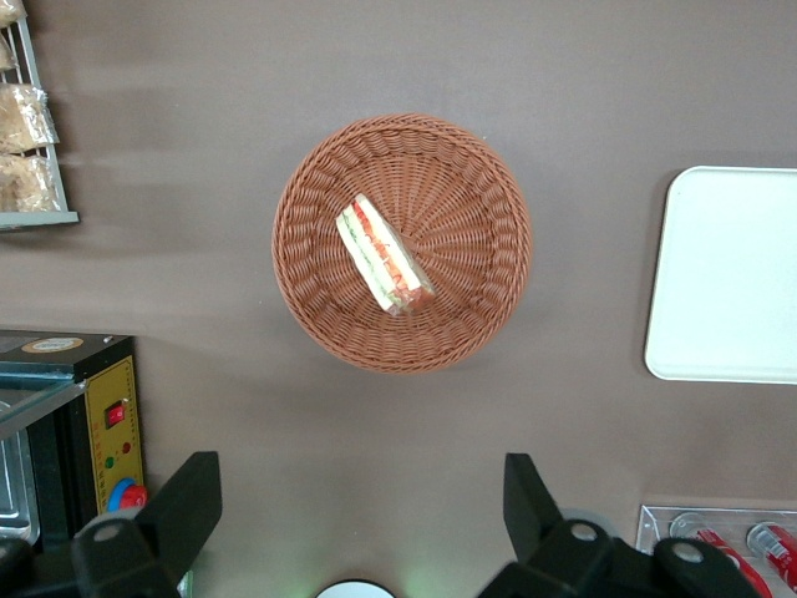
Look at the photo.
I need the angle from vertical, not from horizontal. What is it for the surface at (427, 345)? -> 42 deg
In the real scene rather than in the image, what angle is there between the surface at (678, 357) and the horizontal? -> 1 deg
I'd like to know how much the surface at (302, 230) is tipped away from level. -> 56 deg
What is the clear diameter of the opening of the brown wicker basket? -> 27.3 centimeters
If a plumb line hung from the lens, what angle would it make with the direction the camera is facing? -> 12 deg
